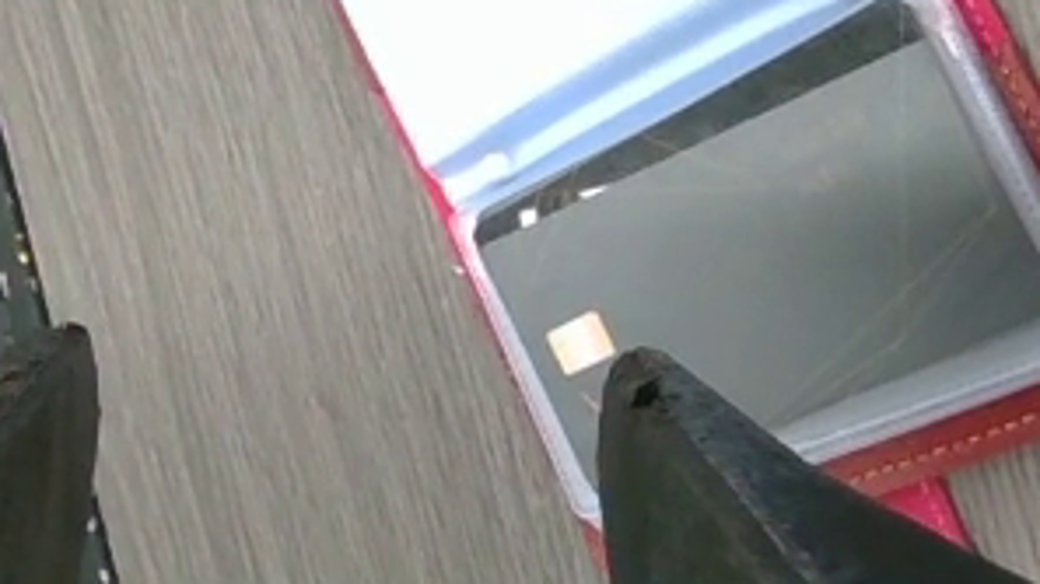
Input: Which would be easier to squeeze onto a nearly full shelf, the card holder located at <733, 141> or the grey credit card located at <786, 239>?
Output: The grey credit card
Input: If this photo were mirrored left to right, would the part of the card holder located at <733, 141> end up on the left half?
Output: Yes
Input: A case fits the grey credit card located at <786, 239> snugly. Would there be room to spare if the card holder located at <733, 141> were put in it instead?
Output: No
